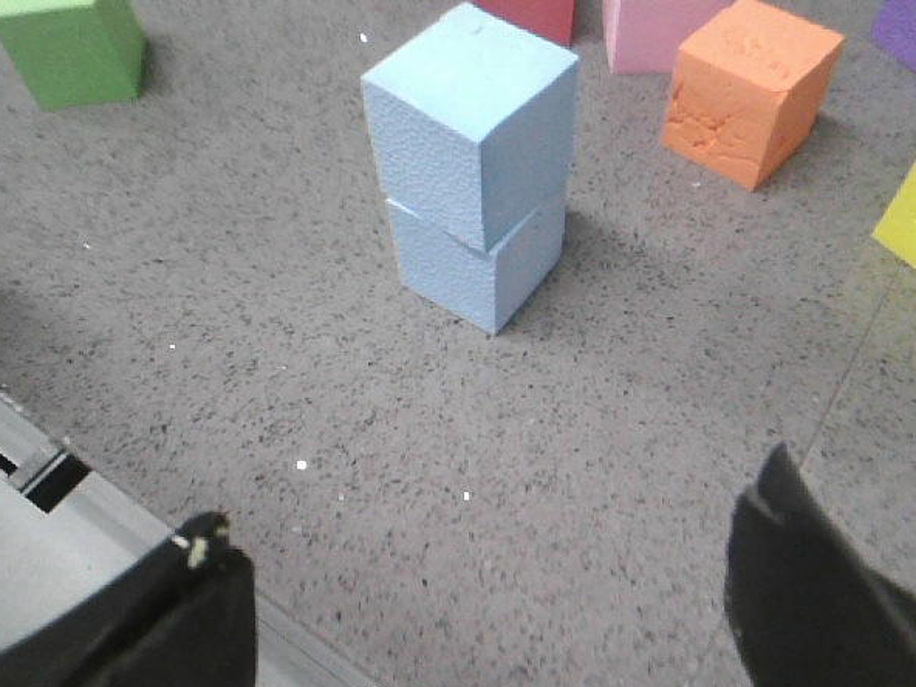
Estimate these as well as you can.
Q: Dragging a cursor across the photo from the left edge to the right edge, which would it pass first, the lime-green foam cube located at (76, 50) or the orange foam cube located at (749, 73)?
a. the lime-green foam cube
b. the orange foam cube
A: a.
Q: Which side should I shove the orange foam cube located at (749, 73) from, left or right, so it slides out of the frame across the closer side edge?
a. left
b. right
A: a.
